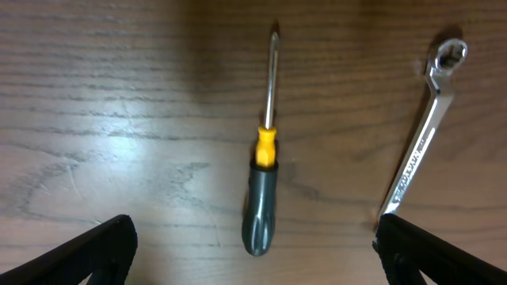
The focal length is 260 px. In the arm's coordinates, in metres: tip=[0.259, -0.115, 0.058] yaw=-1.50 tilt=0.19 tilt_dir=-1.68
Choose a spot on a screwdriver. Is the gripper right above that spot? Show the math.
Screwdriver: pixel (263, 199)
Spot straight below the gripper: (229, 145)
Gap right in the picture ≈ 0.018 m
Gap up in the picture ≈ -0.031 m
Picture right, in the arm's axes = (cos(yaw), sin(yaw)) = (cos(-1.50), sin(-1.50)) = (0.071, -0.997)
Picture up, in the arm's axes = (-sin(yaw), cos(yaw)) = (0.997, 0.071)
Move = gap right × picture right + gap up × picture up = 0.018 × (0.071, -0.997) + (-0.031) × (0.997, 0.071) = (-0.030, -0.020) m
Target = tip + move = (0.259, -0.115) + (-0.030, -0.020) = (0.229, -0.135) m
Length of the move = √((-0.030)² + (-0.020)²) = 0.036 m
Lined up (within 0.02 m)? 0.036 ≥ 0.02, so no
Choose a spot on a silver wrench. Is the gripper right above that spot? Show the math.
Silver wrench: pixel (420, 142)
Spot straight below the gripper: (229, 145)
Gap right in the picture ≈ 0.122 m
Gap up in the picture ≈ -0.001 m
Picture right, in the arm's axes = (cos(yaw), sin(yaw)) = (cos(-1.50), sin(-1.50)) = (0.071, -0.997)
Picture up, in the arm's axes = (-sin(yaw), cos(yaw)) = (0.997, 0.071)
Move = gap right × picture right + gap up × picture up = 0.122 × (0.071, -0.997) + (-0.001) × (0.997, 0.071) = (0.008, -0.122) m
Target = tip + move = (0.259, -0.115) + (0.008, -0.122) = (0.267, -0.237) m
Length of the move = √(0.008² + (-0.122)²) = 0.122 m
Lined up (within 0.02 m)? 0.122 ≥ 0.02, so no
